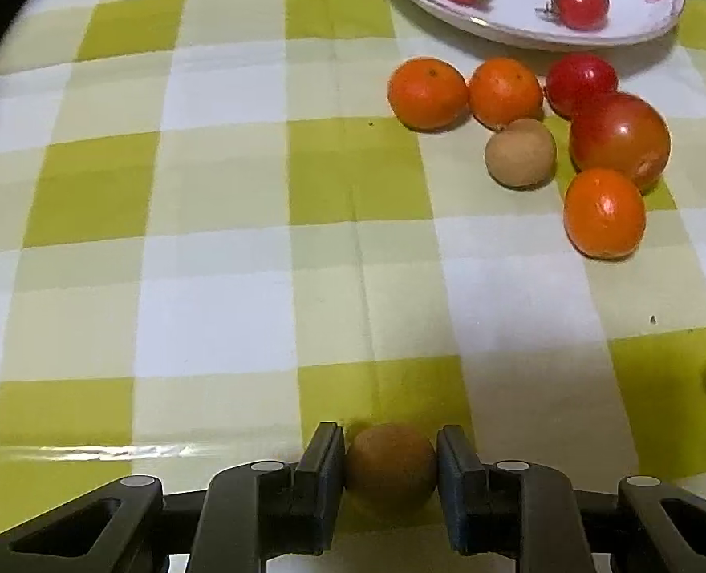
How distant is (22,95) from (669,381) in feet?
1.034

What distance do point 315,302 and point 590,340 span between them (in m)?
0.099

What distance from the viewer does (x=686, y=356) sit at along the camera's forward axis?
0.653 ft

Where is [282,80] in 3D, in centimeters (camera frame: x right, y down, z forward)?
(-3.3, -9.3, 26.1)

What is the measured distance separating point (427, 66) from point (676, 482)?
0.610 feet

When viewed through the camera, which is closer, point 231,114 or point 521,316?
point 521,316

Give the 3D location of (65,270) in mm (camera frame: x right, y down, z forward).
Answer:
(-109, -7, 210)

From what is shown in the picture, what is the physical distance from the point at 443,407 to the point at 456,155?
0.355 feet

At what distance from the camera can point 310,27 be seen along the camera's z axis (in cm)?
28.1

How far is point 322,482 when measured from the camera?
4.36 inches

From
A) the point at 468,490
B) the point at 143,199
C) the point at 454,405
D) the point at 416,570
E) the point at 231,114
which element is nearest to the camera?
the point at 468,490

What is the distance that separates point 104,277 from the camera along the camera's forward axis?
209 mm

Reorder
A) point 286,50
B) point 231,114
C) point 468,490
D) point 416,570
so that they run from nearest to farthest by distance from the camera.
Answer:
point 468,490 → point 416,570 → point 231,114 → point 286,50

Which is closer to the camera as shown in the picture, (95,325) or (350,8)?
(95,325)

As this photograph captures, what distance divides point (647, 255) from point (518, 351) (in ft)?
0.241

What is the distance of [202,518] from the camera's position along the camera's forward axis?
8.4 cm

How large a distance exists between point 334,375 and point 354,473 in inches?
2.15

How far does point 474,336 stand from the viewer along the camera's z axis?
0.202m

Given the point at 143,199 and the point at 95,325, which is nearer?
the point at 95,325

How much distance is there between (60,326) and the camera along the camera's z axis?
198 millimetres

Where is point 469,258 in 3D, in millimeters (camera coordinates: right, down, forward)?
(43, -10, 218)

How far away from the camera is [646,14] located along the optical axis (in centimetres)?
26.8

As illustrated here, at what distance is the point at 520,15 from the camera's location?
0.922 feet
